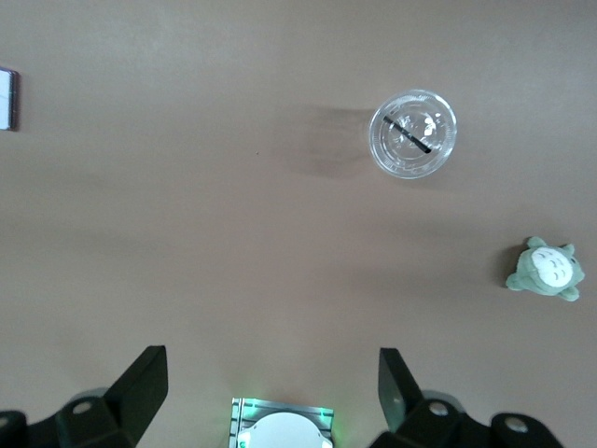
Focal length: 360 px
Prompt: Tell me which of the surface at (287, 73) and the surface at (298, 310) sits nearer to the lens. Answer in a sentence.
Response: Looking at the surface at (287, 73) and the surface at (298, 310), the camera sits closer to the surface at (287, 73).

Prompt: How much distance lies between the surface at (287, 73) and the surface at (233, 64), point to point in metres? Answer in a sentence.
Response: A string stretched from the surface at (287, 73) to the surface at (233, 64) would measure 0.079 metres.

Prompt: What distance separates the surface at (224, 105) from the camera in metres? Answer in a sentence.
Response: The estimated depth of the surface at (224, 105) from the camera is 0.535 metres.

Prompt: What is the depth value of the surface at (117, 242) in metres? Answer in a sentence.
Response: The distance between the lens and the surface at (117, 242) is 0.602 metres.

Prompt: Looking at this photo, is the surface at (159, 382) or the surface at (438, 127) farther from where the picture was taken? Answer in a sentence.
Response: Out of the surface at (159, 382) and the surface at (438, 127), the one further from the camera is the surface at (438, 127).

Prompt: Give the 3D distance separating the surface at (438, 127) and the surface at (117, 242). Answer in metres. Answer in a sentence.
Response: The segment joining the surface at (438, 127) and the surface at (117, 242) has a length of 0.522 metres.

